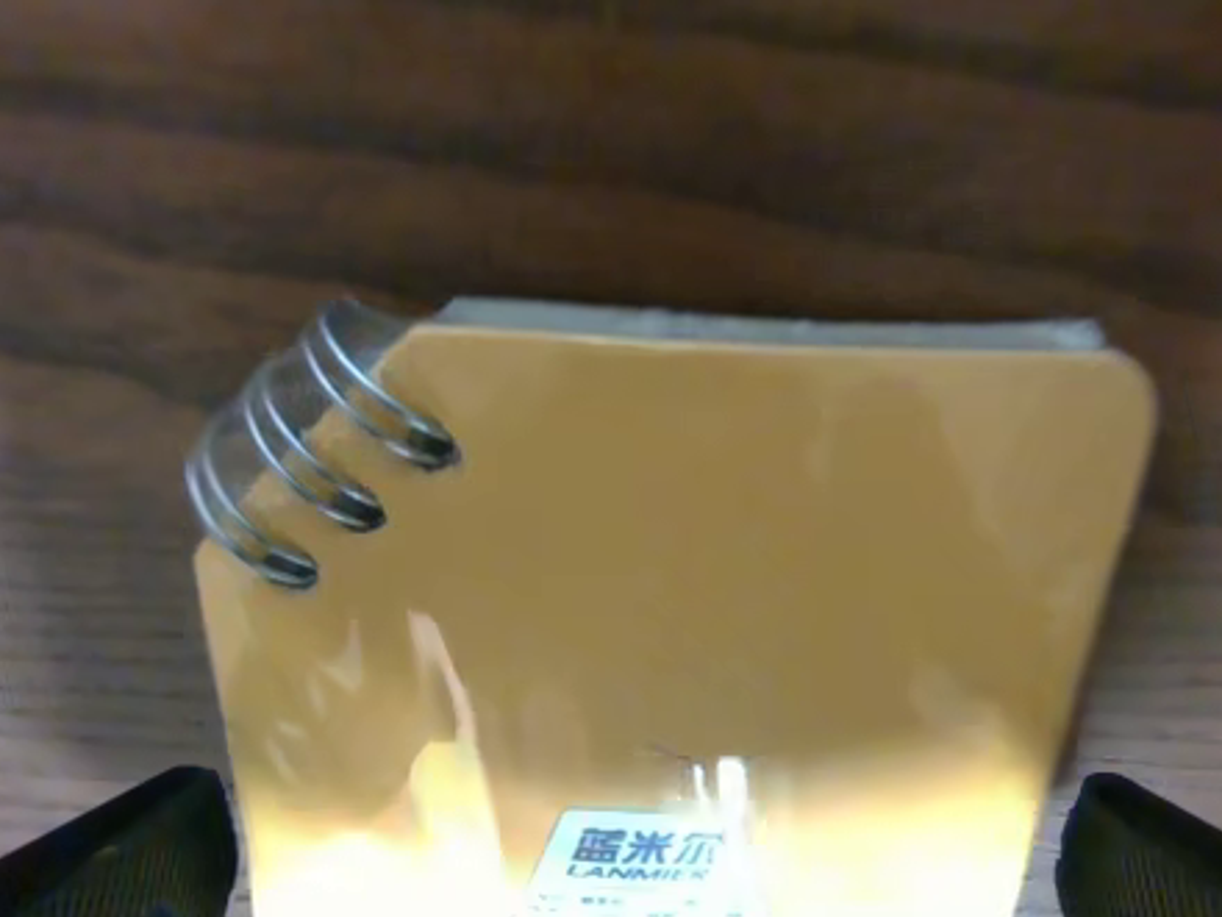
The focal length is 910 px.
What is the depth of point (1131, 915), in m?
0.082
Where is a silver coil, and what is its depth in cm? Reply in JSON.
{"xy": [315, 379], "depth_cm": 7.5}
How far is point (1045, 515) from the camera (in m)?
0.075
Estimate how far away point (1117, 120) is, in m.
0.077
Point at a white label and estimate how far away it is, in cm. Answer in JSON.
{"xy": [642, 890], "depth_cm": 8.7}
